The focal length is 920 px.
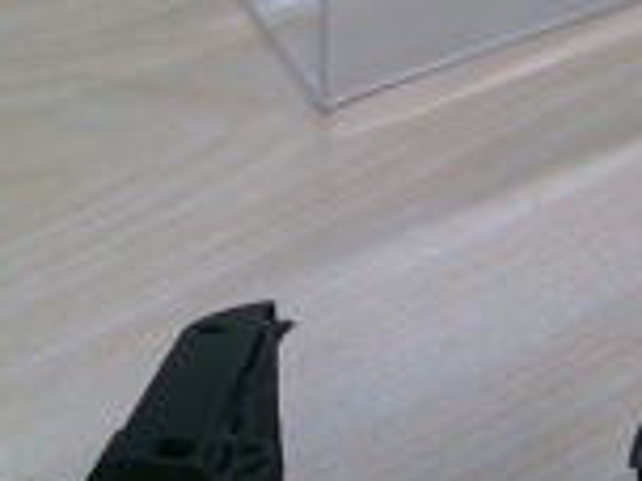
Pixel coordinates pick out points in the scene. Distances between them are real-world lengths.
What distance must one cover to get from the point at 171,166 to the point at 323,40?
0.118 feet

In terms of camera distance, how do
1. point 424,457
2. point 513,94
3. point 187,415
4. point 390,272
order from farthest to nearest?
point 513,94 → point 390,272 → point 424,457 → point 187,415

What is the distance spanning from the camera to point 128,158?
0.566 feet

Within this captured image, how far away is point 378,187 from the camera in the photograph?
168 mm

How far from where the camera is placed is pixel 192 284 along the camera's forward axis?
0.155m

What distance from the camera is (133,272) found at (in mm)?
157

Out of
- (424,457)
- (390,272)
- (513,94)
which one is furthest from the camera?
(513,94)

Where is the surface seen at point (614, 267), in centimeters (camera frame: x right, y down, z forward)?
(5.1, 0.5, 15.7)

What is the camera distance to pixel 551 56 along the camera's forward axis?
18.9 centimetres

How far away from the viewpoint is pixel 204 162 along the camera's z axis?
0.565 ft

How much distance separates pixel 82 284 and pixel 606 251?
3.55 inches

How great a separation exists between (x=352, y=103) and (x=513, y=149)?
3.2cm

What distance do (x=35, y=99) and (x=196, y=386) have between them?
114mm

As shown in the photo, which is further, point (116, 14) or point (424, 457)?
point (116, 14)

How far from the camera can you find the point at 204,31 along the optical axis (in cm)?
19.4

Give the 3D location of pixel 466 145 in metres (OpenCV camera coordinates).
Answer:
(0.028, -0.018, 0.175)

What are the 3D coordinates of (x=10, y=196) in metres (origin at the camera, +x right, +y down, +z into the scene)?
(-0.055, -0.007, 0.167)

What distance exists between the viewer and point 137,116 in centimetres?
17.9

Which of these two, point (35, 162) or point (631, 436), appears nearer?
point (631, 436)

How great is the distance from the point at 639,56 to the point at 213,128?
0.089 meters

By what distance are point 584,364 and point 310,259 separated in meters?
0.049

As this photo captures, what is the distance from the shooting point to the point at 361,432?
138 mm

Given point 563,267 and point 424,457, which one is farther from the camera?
point 563,267
